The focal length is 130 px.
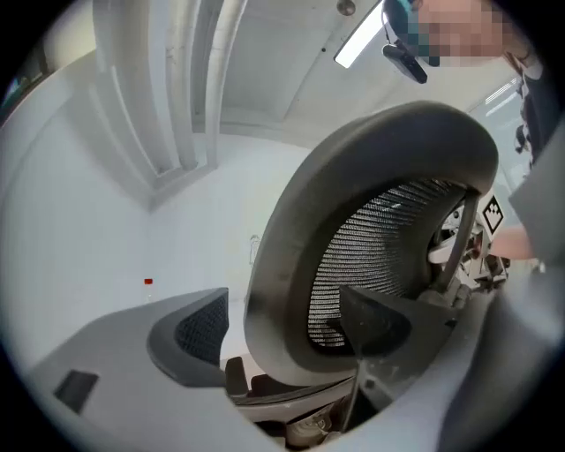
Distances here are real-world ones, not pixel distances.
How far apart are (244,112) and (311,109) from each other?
1.12 metres

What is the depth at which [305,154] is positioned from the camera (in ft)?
5.22

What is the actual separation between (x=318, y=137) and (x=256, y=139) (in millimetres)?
1253

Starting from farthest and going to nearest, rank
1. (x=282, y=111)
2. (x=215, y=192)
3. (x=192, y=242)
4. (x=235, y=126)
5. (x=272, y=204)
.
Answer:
(x=282, y=111) > (x=235, y=126) > (x=272, y=204) > (x=215, y=192) > (x=192, y=242)

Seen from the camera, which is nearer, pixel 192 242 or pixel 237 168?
pixel 192 242

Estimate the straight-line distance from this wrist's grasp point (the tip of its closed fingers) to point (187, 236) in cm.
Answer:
99.9

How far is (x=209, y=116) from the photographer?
0.62 metres

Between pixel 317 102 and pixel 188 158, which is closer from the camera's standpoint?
pixel 188 158

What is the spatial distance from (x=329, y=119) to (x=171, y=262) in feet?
10.11

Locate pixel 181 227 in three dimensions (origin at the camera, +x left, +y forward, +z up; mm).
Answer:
(747, 822, -12)

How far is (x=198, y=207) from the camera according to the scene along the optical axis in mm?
915

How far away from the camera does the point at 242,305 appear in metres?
0.82

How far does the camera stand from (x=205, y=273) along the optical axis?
2.615ft

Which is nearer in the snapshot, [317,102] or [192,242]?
[192,242]

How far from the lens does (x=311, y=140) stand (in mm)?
1922

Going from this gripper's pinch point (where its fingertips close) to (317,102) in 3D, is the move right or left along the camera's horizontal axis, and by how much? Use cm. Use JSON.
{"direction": "right", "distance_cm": 52.4}

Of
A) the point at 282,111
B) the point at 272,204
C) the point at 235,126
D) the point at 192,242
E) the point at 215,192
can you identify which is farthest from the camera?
the point at 282,111

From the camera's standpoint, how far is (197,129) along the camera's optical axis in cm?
118.3

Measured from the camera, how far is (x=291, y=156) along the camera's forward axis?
1480 millimetres

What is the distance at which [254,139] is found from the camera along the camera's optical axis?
1367 mm

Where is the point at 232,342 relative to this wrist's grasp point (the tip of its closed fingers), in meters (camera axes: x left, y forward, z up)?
(0.353, 0.568, -0.714)

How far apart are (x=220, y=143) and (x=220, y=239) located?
100.3 cm

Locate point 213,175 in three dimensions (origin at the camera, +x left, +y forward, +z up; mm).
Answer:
(624, 1038, 439)

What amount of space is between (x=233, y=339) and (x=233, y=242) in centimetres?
68.3

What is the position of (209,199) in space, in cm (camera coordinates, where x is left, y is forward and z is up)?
(59.8, 96.7, 20.4)

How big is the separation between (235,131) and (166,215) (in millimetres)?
1277

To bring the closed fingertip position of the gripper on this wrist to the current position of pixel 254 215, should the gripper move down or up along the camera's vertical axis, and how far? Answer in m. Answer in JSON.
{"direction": "up", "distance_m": 0.134}
